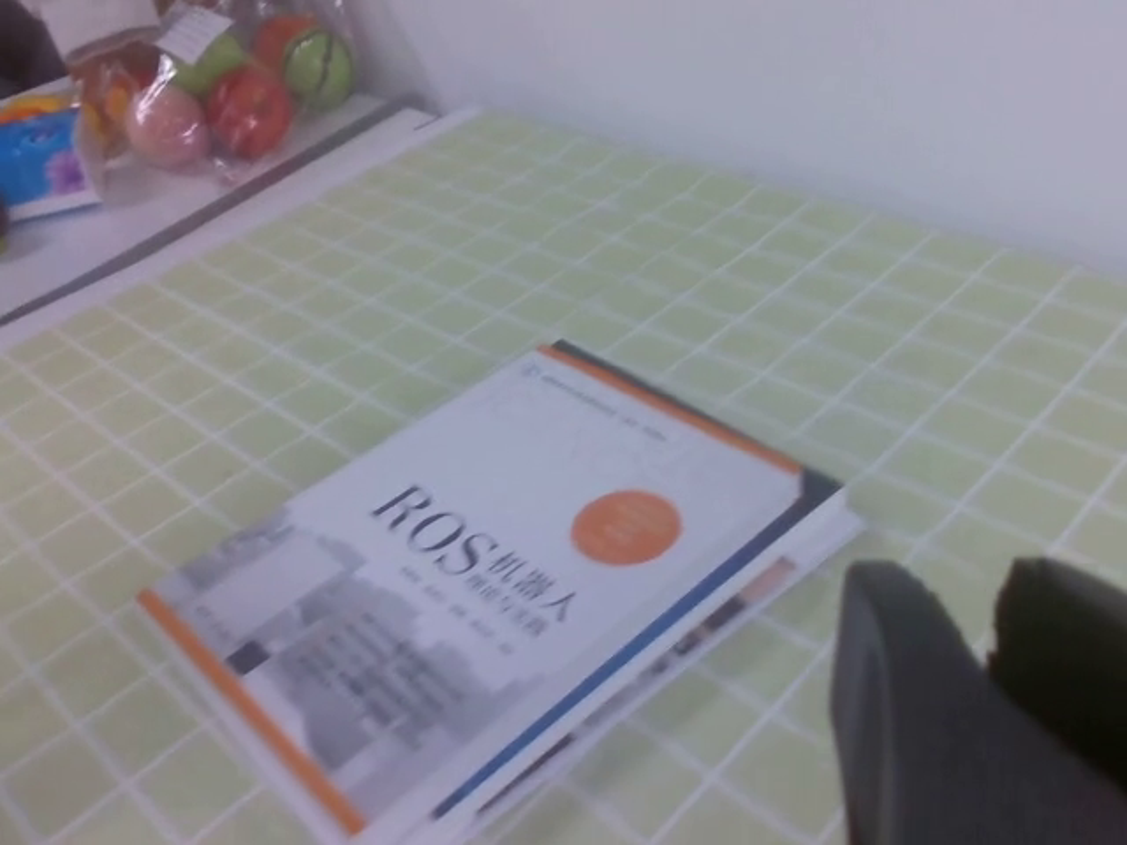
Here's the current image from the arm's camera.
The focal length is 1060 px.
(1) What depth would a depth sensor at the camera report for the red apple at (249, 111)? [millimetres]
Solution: 1030
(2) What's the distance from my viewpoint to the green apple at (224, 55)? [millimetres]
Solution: 1041
